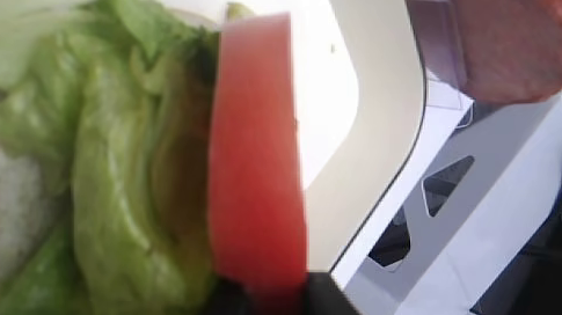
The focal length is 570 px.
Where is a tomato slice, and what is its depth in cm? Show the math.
Position in the image: (255, 191)
Edges: (208, 217), (303, 209)
Size in the image = √((303 - 208)² + (217 - 209)²) = 95 px
Physical size ≈ 1.7 cm
Distance from the camera = focal length · physical size / size in the image = 570 · 1.7 / 95 = 10.2 cm
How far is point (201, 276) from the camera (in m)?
0.107
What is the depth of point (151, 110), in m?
0.109
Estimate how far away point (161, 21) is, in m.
0.113
